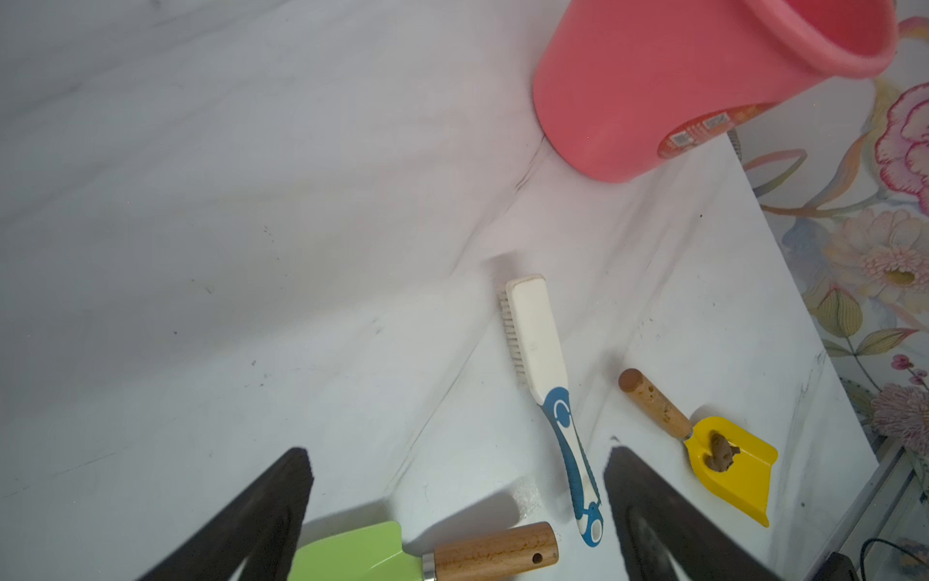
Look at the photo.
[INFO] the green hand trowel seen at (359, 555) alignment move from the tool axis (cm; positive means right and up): [-6.2, -14.2]
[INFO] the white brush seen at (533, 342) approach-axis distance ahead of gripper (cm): 14.1
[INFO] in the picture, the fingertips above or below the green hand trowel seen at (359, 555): above
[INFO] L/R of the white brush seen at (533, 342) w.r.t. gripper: right
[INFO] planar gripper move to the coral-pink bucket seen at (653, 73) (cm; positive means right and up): [13.2, 10.7]
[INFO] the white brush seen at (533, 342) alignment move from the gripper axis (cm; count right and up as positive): [5.6, -6.2]
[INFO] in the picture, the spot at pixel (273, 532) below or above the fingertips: below
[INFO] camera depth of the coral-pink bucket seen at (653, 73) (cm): 22.1
